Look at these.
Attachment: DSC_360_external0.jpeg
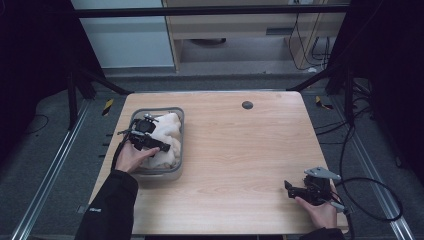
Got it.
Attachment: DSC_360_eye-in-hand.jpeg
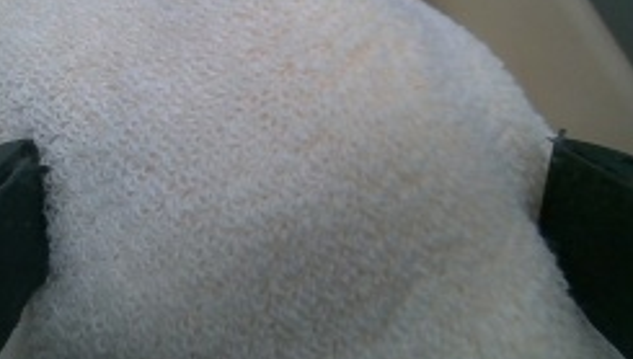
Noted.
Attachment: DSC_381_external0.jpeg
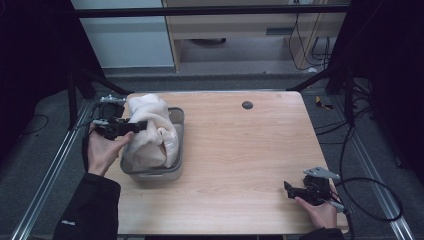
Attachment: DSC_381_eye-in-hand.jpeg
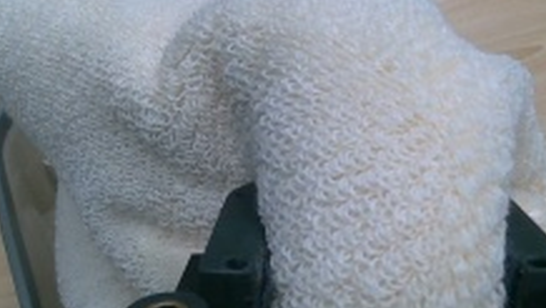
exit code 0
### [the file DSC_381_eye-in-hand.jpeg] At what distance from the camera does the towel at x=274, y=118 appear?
8.9 centimetres or so.

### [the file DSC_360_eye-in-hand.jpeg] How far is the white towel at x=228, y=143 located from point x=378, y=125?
It's about 2.3 centimetres.

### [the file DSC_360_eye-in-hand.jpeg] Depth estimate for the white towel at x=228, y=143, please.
I'd say 8.3 centimetres.

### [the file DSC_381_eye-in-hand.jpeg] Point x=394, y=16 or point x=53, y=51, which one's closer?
Going with point x=394, y=16.

